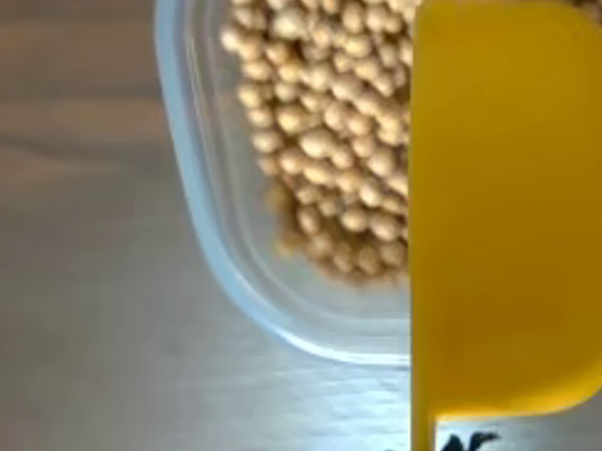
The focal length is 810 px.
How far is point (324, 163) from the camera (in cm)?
20.2
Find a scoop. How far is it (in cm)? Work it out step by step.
Pixel: (526, 218)
Endpoints: (524, 1), (524, 412)
Size in pixels = 412 - 1 = 411 px
True size ~ 5.6 cm
Distance from the camera = focal length * true size / size in pixels = 810 * 5.6 / 411 = 11.0 cm
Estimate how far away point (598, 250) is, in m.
0.103
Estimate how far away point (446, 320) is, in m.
0.097
